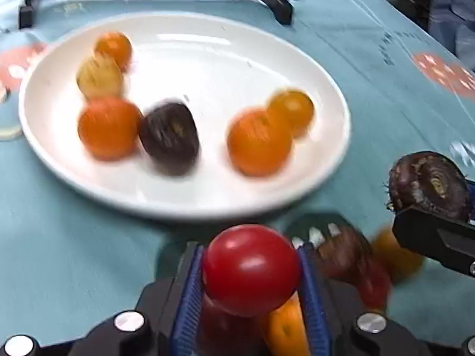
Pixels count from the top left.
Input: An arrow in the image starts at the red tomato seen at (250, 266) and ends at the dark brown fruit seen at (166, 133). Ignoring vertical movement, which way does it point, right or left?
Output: left
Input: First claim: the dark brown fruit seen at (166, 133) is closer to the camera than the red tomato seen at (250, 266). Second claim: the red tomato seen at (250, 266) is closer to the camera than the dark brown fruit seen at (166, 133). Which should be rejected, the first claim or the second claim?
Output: the first claim
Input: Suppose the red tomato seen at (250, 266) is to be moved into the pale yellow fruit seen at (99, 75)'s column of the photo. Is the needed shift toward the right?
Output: no
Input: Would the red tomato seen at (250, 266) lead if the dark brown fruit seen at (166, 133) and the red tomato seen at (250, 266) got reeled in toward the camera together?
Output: yes
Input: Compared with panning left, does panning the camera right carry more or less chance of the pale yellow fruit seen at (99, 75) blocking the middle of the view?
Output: less
